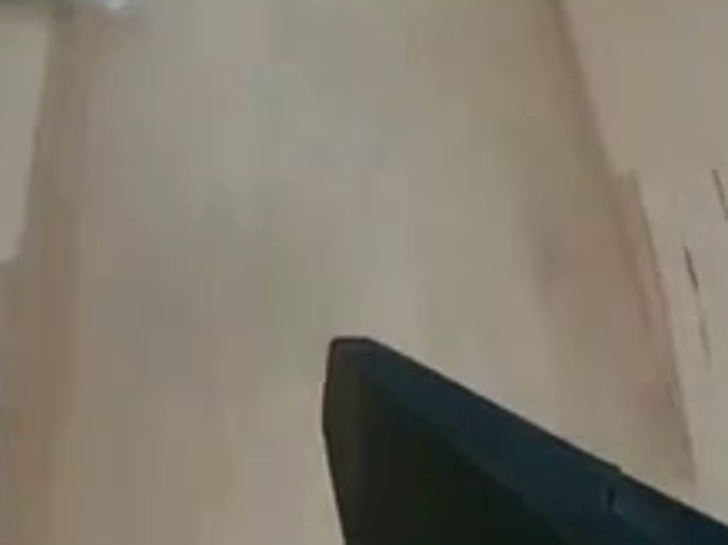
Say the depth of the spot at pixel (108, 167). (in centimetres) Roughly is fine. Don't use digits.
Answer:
twenty-seven centimetres
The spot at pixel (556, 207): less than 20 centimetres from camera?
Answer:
no
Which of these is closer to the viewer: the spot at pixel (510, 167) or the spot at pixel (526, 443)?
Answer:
the spot at pixel (526, 443)
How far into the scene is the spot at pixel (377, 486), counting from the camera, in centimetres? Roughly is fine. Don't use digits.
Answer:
nine centimetres
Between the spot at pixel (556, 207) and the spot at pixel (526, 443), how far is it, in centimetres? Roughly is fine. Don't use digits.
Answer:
eighteen centimetres
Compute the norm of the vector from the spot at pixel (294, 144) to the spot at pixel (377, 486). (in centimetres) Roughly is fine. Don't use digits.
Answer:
eighteen centimetres
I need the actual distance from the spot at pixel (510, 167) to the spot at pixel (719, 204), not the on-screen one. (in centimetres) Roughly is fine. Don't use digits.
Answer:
four centimetres
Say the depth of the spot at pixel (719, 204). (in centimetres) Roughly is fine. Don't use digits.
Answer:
twenty-six centimetres
